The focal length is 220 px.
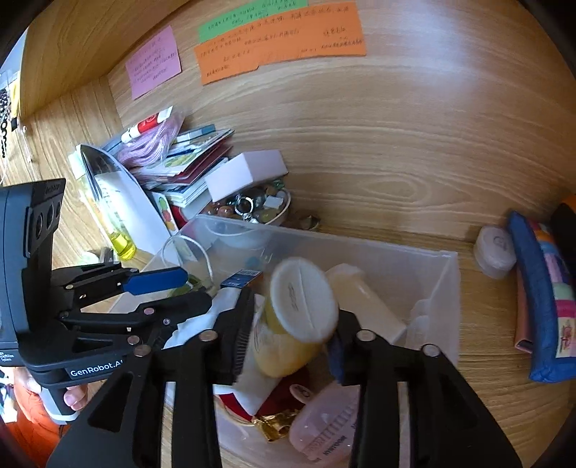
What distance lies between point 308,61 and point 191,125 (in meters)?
0.197

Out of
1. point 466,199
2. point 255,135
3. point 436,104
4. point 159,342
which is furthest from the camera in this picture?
point 255,135

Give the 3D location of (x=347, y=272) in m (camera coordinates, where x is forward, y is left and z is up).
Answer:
(0.146, -0.042, -0.023)

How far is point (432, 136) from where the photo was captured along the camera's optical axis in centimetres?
17.2

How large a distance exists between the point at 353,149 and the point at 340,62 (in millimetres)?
98

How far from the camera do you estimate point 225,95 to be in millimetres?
232

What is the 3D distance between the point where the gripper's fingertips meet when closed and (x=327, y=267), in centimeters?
6.7

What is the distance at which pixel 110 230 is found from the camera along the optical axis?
0.318 meters

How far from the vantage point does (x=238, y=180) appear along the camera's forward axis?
22.4 cm

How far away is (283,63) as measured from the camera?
0.182 m

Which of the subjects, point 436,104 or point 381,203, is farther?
point 381,203

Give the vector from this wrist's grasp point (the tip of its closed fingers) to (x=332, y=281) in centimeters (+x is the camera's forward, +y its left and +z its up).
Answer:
(1.2, -3.0, 0.9)

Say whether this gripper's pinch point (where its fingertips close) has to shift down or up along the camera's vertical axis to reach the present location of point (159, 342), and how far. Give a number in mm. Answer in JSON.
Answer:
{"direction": "down", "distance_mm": 23}

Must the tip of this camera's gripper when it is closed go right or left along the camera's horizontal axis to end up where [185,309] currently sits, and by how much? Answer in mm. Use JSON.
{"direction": "left", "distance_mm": 67}

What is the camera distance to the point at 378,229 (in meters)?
0.272

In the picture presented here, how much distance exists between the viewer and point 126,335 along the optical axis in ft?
0.281

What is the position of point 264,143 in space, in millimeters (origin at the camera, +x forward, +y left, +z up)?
(263, 26, 121)

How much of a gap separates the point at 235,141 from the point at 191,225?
13.0 centimetres

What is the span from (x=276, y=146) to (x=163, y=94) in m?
0.211

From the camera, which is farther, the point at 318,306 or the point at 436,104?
the point at 436,104

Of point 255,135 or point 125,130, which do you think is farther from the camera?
point 125,130

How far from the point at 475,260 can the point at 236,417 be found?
293 mm

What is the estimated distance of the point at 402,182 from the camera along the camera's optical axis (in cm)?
22.1

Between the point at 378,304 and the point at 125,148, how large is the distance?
35.8 cm

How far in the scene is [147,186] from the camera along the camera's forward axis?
0.737 feet

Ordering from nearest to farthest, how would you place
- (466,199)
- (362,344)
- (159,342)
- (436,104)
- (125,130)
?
(362,344) < (159,342) < (436,104) < (466,199) < (125,130)

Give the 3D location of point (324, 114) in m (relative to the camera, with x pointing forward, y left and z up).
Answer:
(0.209, -0.042, 0.133)
